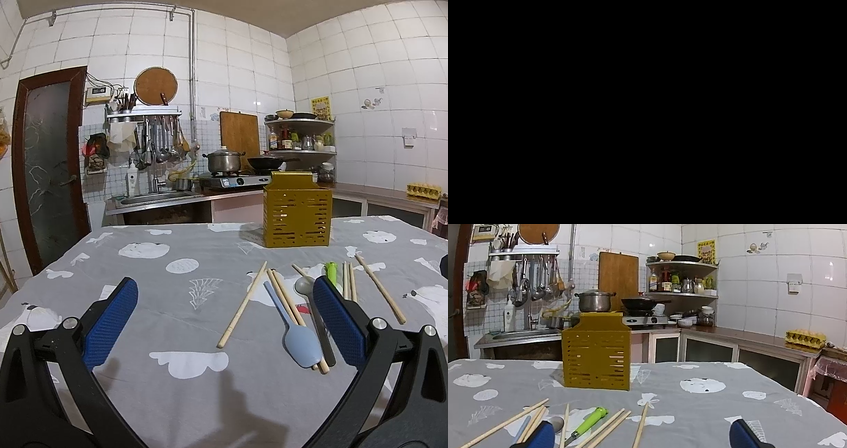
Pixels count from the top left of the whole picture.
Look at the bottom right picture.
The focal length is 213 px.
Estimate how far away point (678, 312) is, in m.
2.336
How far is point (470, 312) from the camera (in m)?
1.256
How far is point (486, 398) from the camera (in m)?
0.359
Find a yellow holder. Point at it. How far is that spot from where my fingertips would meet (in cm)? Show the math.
Where the fingertips would meet: pixel (642, 417), depth ≈ 12.9 cm
Yellow holder: pixel (596, 357), depth ≈ 45.1 cm
Ahead = object depth - fingertip depth = 45.1 - 12.9 = 32.2 cm
Right of the fingertips ≈ -9.6 cm
Down from the fingertips ≈ -4.0 cm
Distance = sqrt(ahead^2 + right^2 + down^2) = sqrt(32.2^2 + (-9.6)^2 + (-4.0)^2) = 33.8 cm
